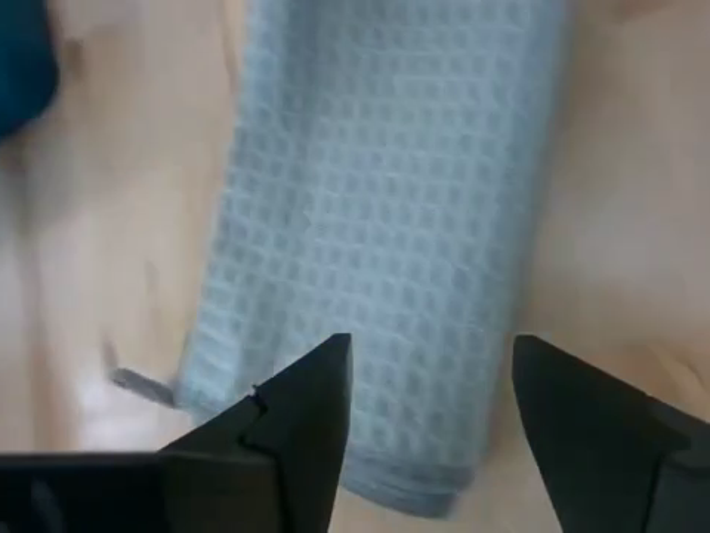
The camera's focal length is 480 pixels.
### How much is the distance from the spot at pixel [633, 202] to the spot at pixel [521, 94] (centimetres)? Return JSON.
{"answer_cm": 4.5}

### What's the depth of the spot at pixel [425, 242] in this frame (centimetres)? Return JSON.
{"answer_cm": 13.6}

### Depth of the spot at pixel [627, 433] from the viewer (centimetres)? Return JSON.
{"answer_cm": 6.1}

### What's the depth to the spot at pixel [633, 202] (centimetres)? Return JSON.
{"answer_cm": 13.2}

